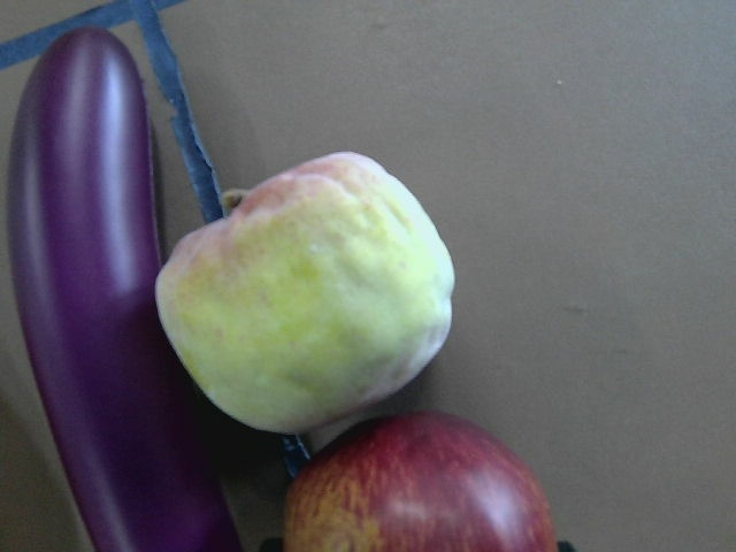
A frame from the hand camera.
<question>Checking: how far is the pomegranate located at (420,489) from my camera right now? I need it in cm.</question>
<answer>12.1 centimetres</answer>
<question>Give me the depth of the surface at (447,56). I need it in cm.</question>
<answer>19.7 centimetres</answer>
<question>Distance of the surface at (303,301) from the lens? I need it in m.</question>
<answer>0.118 metres</answer>
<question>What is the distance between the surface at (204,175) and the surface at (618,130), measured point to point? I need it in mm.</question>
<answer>151 millimetres</answer>
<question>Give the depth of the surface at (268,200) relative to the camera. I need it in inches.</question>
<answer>4.9 inches</answer>
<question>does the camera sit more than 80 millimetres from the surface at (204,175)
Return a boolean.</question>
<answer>true</answer>
